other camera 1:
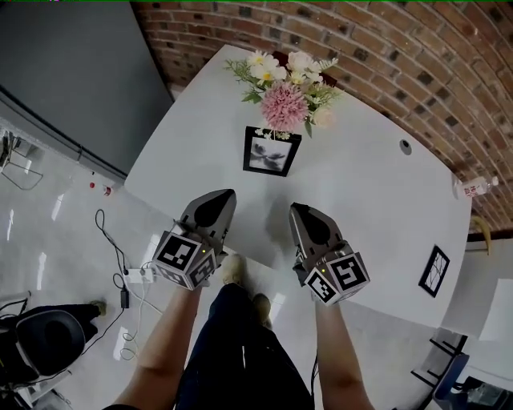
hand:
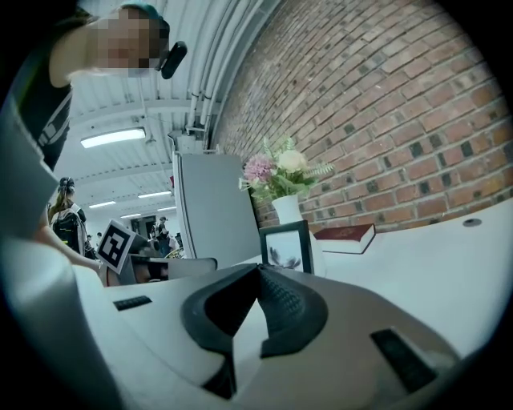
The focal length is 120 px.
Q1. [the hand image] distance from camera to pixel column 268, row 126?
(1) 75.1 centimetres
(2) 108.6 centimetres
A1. 1

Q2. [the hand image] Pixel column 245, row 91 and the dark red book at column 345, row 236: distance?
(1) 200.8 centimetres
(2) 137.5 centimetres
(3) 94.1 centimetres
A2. 2

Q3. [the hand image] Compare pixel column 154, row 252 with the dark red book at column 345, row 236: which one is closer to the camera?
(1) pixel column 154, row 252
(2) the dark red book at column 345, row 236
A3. 1

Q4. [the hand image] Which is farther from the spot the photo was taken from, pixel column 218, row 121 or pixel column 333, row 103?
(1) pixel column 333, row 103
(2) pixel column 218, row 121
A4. 2

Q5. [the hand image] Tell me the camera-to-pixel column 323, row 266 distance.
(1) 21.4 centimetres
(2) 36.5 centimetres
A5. 1

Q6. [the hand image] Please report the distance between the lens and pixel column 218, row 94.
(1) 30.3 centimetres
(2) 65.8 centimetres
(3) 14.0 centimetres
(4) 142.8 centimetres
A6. 4

